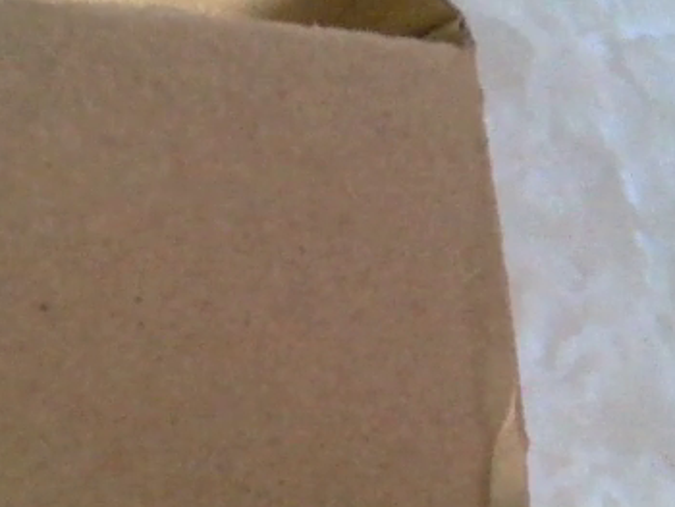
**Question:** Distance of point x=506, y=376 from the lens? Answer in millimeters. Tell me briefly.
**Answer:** 64 millimeters or so.

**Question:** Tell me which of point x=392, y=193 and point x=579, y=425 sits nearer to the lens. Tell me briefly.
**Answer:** point x=392, y=193

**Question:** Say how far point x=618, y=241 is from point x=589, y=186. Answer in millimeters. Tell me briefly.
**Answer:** About 23 millimeters, straight-line.

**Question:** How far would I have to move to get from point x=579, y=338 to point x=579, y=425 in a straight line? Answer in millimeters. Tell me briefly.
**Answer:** Approximately 30 millimeters.

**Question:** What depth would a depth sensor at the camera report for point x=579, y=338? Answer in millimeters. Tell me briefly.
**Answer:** I'd say 259 millimeters.

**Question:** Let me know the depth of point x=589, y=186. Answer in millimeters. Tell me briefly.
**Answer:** Estimated at 265 millimeters.

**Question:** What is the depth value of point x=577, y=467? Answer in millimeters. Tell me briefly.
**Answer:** Roughly 255 millimeters from the viewpoint.

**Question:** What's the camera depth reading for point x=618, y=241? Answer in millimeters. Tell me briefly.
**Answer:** Close to 270 millimeters.

